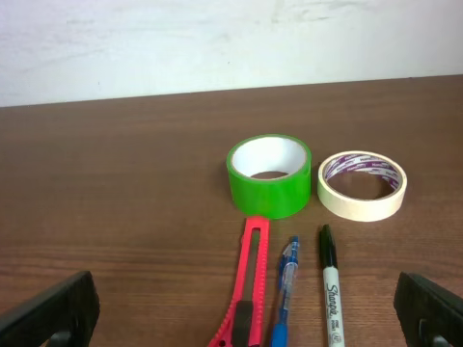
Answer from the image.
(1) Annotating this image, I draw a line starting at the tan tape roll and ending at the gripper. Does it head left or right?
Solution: Left
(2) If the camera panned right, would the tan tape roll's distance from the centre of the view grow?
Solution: No
